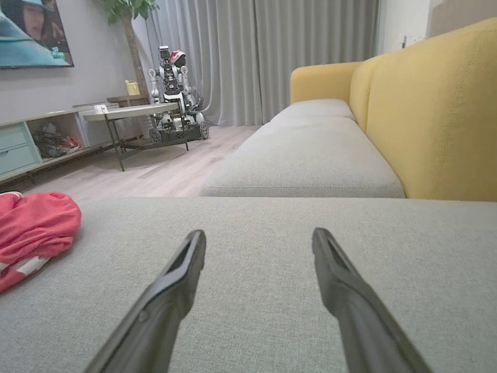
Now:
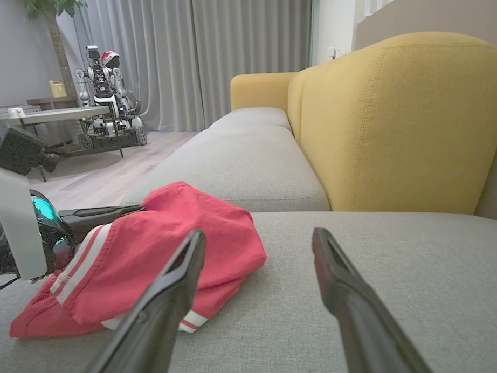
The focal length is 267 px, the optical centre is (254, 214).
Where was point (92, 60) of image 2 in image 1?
[163, 59]
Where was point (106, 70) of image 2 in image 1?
[175, 69]
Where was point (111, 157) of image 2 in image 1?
[177, 150]
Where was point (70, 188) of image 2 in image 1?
[145, 177]
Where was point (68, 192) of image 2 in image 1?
[144, 180]
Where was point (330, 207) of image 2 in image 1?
[406, 196]
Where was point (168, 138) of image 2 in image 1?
[228, 132]
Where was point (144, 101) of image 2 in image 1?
[206, 97]
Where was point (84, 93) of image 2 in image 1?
[156, 91]
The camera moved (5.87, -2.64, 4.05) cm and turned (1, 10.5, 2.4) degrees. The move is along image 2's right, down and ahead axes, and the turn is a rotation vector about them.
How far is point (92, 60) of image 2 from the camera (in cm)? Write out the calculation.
Match in image 1: (163, 59)
Lens distortion: small
Without the rotation = (163, 59) rotated by (-1, -10.5, -2.4) degrees = (98, 57)
Disparity in x = 98 - 92 = 6 px, too small to triangulate
Depth by eye: about 249.3 cm
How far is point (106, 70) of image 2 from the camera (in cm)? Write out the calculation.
Match in image 1: (175, 69)
Lens distortion: small
Without the rotation = (175, 69) rotated by (-1, -10.5, -2.4) degrees = (113, 69)
Disparity in x = 113 - 106 = 7 px, too small to triangulate
Depth by eye: about 258.4 cm
